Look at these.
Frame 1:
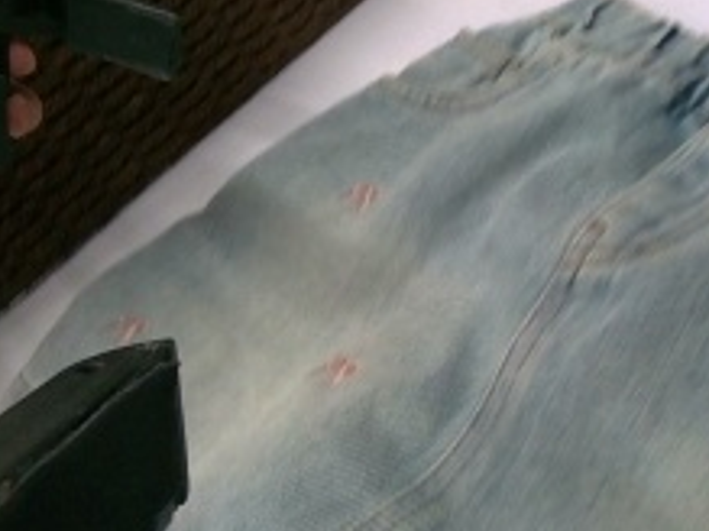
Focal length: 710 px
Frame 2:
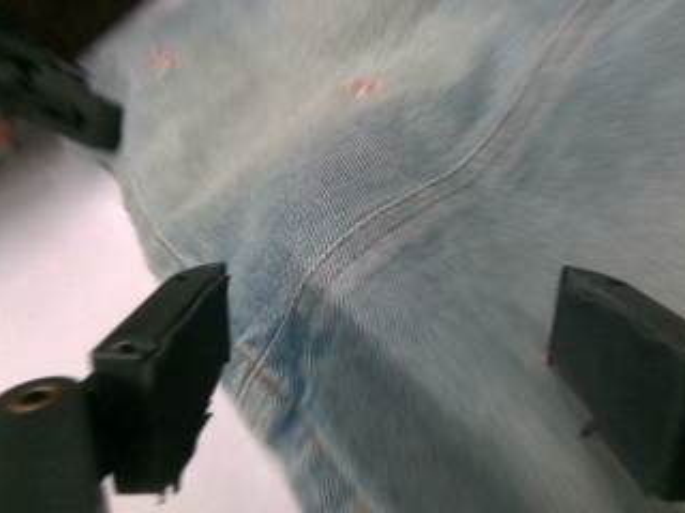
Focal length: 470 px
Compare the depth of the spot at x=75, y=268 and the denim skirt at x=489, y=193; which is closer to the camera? The denim skirt at x=489, y=193
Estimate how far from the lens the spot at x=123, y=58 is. 280 mm
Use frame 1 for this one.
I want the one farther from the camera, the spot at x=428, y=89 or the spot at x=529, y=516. The spot at x=428, y=89
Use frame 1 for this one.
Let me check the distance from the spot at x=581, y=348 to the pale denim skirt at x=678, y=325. 28 mm
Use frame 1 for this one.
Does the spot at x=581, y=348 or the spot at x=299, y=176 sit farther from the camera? The spot at x=299, y=176
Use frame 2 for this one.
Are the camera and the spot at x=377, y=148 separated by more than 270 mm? No
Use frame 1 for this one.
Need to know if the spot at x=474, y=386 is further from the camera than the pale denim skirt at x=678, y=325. Yes
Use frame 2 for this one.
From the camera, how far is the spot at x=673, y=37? 125 mm
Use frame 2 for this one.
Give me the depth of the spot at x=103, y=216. 224 mm
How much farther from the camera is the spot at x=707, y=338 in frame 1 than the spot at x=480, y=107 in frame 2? 25 mm
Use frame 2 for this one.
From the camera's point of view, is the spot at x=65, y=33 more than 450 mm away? No
